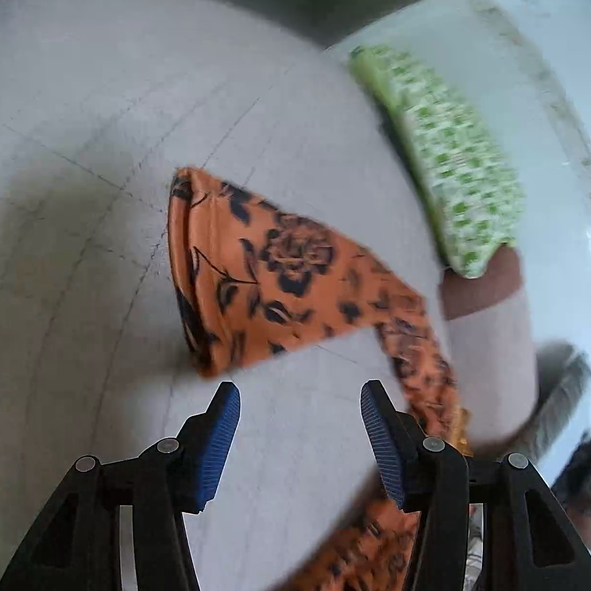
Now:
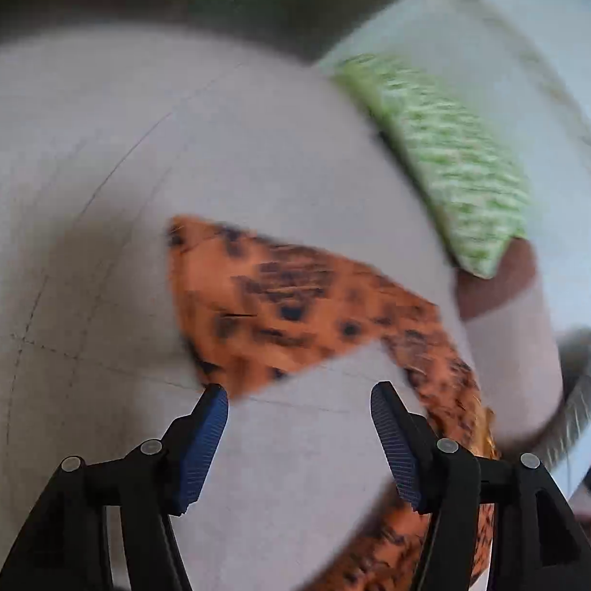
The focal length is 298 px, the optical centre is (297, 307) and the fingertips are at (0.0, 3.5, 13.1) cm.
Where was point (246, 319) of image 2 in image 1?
[249, 286]
